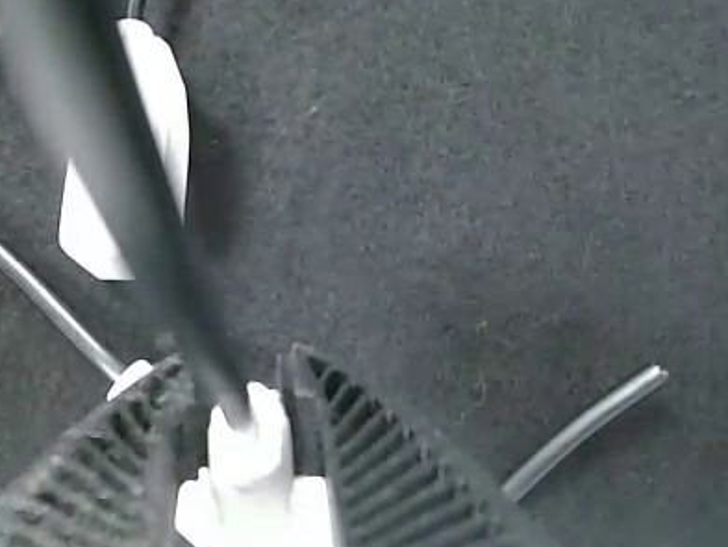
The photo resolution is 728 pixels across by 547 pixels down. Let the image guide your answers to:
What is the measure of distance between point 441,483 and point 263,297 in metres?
0.096

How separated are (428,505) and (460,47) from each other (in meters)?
0.129

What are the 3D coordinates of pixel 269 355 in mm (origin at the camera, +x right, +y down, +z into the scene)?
(-21, 18, 188)

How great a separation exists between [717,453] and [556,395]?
0.115 ft

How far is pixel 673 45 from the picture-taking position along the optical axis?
19.9 cm

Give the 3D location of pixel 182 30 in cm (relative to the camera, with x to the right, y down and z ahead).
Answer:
(-4.3, -5.8, 19.8)

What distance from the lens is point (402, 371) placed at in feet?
0.616

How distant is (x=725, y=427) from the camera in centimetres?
18.7

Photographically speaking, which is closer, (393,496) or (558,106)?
(393,496)

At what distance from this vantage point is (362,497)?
9.9cm

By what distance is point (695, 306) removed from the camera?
0.191 meters

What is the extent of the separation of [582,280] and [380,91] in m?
0.063

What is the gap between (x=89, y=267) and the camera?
7.25 inches

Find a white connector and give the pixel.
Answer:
[254,529]

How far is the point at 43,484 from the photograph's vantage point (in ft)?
0.317

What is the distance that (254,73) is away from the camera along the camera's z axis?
19.7 centimetres

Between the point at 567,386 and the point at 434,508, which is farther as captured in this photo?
the point at 567,386
